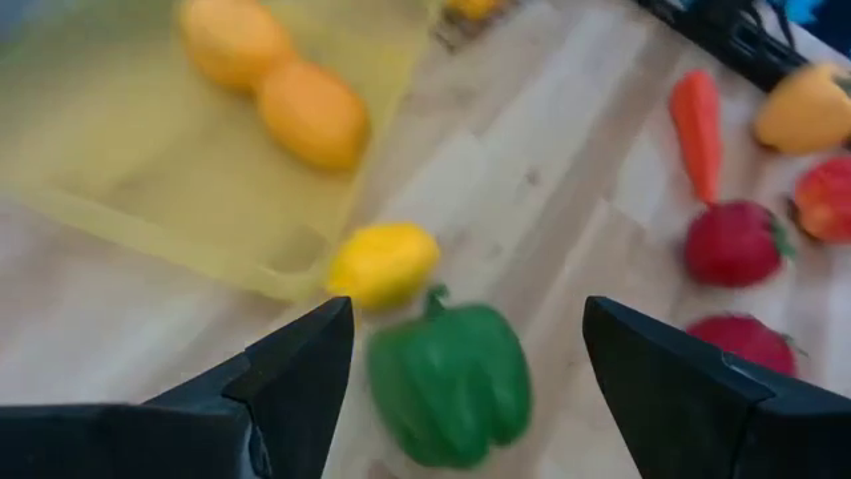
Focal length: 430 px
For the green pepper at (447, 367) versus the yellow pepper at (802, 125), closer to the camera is the green pepper.
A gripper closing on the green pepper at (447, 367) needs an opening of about 3.2 in.
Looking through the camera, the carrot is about 16.0 in away.
